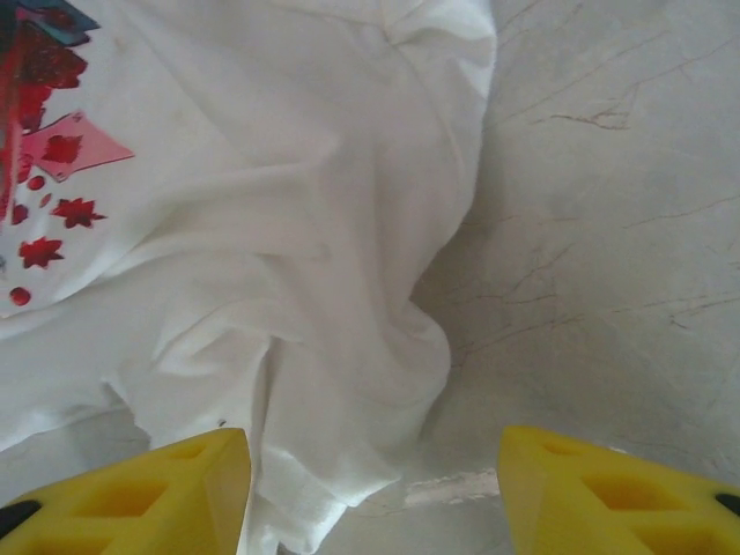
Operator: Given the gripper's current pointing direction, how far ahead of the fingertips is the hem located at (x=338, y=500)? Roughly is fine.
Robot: approximately 3 centimetres
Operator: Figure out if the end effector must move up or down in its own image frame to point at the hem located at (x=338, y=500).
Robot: down
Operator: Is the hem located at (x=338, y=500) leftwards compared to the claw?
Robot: yes
